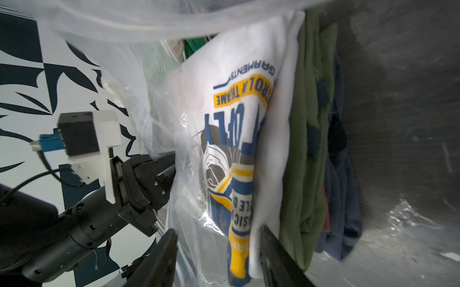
The gripper is lined up with the white shirt at <248, 111> once it moves 1.3 cm to the right and 6.2 cm up.
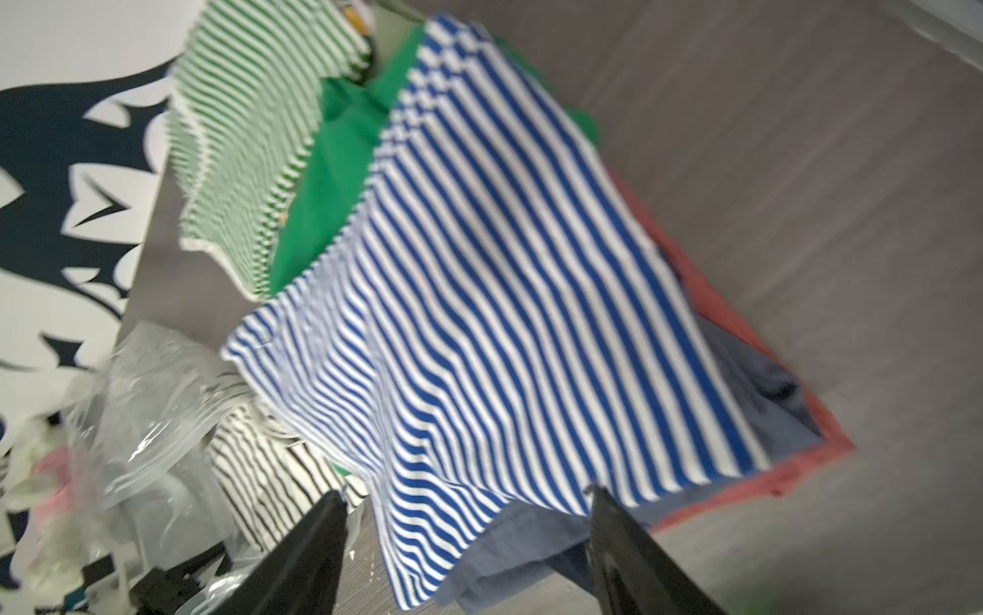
The gripper is lined up with the blue-and-white striped shirt at <505, 293> once it moves 1.0 cm to the right and 2.2 cm up.
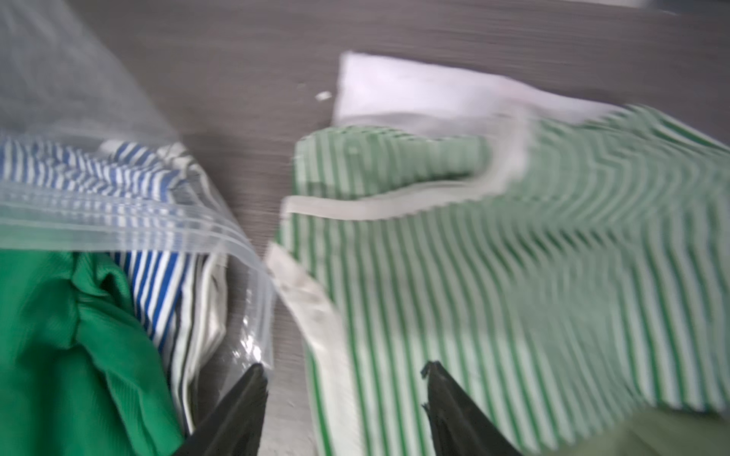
The gripper is lined up with the white folded cloth at <415, 94> once it moves 4.1 cm to the right and 8.7 cm up.
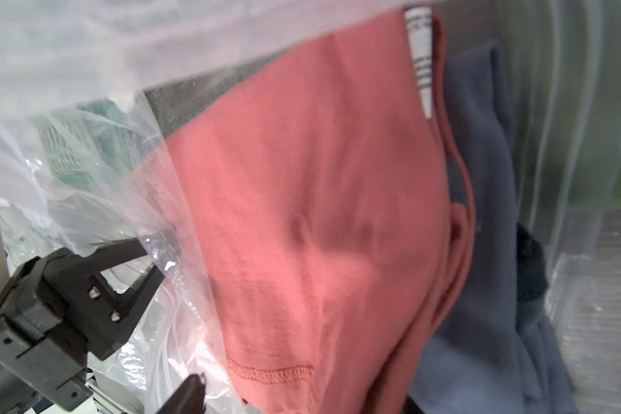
The gripper is lined up with the folded coral garment at <320, 215> once it moves 0.7 cm to the right and 4.2 cm up.
